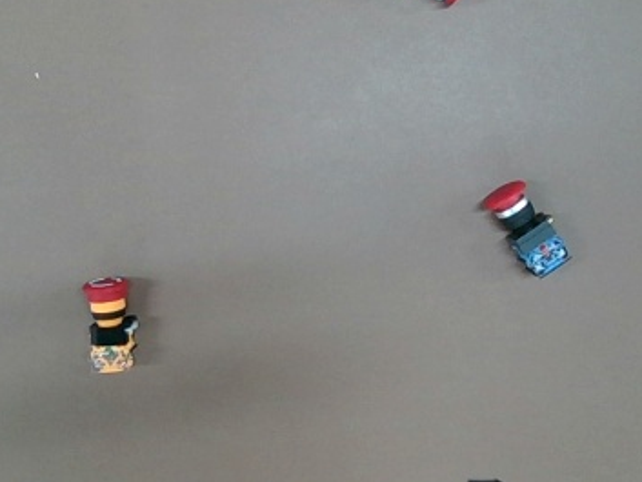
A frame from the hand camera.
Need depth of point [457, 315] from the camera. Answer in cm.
62.0 cm.
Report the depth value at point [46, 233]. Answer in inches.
24.0 in.
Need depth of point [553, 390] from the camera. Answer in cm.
62.8 cm.
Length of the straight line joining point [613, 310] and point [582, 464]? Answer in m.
0.143 m.
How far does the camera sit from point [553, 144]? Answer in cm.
60.4 cm.
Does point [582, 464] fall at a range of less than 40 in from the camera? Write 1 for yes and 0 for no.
1
